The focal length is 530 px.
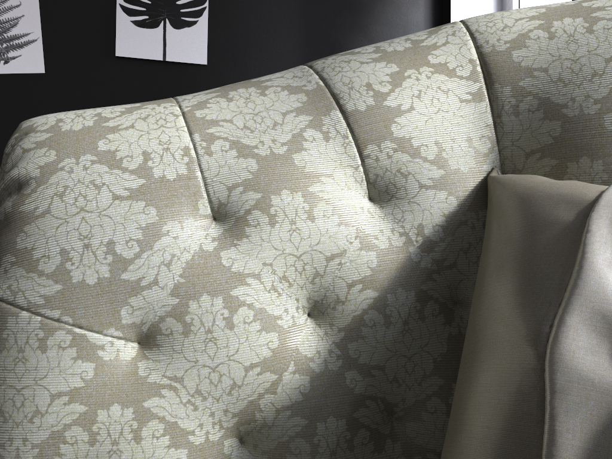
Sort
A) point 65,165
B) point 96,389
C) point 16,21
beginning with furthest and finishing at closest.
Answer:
point 16,21 > point 65,165 > point 96,389

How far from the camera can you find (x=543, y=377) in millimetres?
438

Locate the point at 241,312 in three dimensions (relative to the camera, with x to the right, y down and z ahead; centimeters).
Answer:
(-8, 9, 65)

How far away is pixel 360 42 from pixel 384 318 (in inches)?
90.0

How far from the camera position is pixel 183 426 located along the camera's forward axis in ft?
2.04

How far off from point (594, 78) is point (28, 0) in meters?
2.37

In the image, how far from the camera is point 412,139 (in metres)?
0.72

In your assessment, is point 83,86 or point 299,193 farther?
point 83,86

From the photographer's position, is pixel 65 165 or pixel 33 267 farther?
pixel 65 165

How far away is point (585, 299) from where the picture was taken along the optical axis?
0.45 meters

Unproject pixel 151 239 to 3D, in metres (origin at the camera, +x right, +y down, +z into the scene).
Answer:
(-0.19, 0.00, 0.64)

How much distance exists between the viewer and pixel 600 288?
1.48 ft

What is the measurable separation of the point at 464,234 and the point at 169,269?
0.39m

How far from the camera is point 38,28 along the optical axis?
2286 millimetres

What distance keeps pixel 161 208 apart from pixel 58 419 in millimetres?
267

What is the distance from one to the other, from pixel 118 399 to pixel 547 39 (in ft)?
2.41

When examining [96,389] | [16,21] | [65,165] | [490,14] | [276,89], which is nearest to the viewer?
[96,389]

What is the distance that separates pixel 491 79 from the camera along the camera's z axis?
2.46 ft

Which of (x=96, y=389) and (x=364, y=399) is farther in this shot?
(x=364, y=399)

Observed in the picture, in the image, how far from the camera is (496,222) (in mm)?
628

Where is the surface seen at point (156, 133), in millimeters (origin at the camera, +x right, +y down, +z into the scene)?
(-197, -141, 700)

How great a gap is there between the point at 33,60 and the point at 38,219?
6.59 ft

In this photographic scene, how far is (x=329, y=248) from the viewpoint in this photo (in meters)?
0.69
